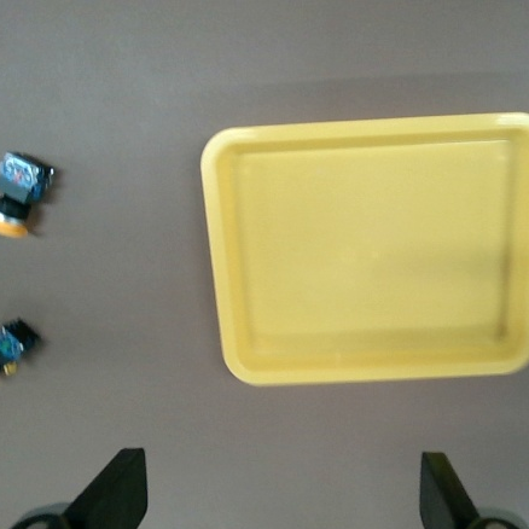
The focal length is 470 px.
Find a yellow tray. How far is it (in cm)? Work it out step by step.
Location: (379, 246)
Endpoints: (376, 119), (389, 379)
Apparent span = √((389 − 376)² + (379 − 119)²) = 260 px
True span ≈ 26.6 cm
Distance = focal length × true span ÷ apparent span = 470 × 26.6 ÷ 260 = 48.1 cm
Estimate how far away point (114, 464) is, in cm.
13.6
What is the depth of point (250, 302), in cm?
51.1
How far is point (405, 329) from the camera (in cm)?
51.7
